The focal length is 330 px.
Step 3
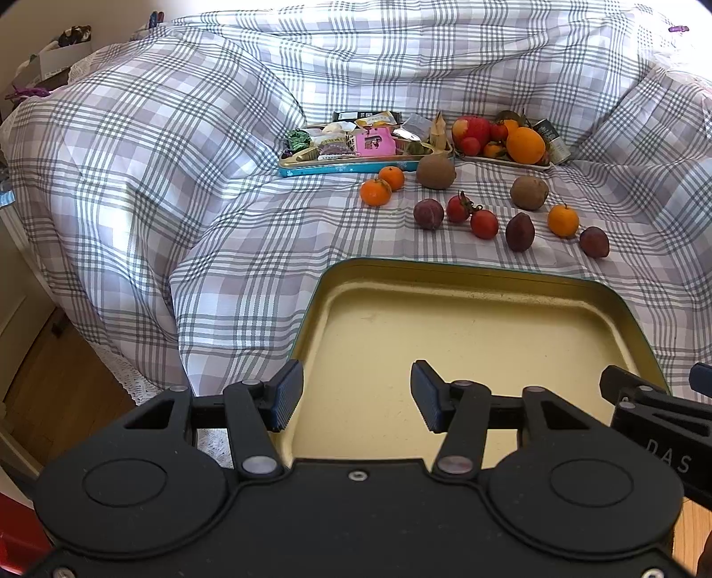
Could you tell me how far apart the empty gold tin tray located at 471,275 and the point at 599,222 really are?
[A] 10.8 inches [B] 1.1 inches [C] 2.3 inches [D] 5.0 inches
A

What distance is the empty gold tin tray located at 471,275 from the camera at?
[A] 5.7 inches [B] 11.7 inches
B

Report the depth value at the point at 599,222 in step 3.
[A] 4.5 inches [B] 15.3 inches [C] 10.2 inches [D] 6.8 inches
B

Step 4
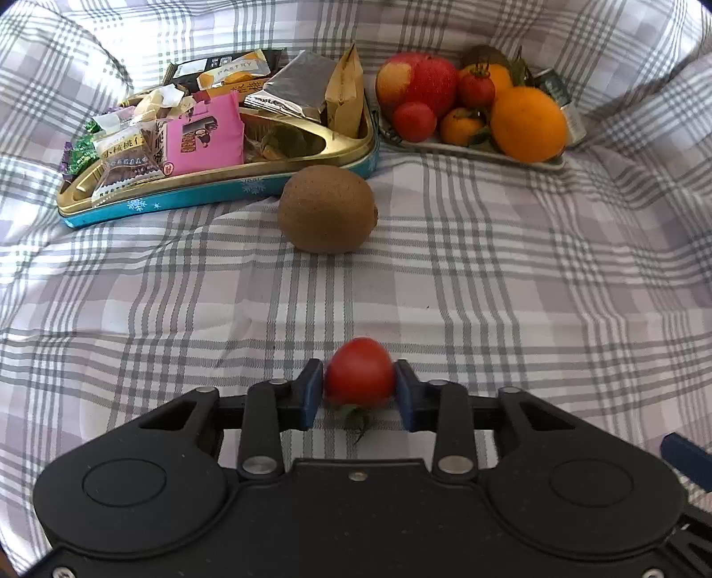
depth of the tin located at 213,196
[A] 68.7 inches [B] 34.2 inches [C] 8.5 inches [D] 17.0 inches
C

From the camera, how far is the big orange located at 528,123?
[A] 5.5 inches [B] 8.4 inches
B

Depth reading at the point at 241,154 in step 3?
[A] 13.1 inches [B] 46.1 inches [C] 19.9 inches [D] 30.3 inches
C

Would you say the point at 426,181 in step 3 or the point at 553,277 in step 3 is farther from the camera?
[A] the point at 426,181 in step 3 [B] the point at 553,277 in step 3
A

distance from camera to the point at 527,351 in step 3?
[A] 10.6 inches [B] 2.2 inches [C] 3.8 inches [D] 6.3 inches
A

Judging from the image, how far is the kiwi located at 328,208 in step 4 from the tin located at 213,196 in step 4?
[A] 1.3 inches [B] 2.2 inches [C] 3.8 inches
C

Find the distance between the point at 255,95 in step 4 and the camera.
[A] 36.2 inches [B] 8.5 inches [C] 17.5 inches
B

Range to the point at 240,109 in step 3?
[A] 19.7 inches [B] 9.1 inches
A

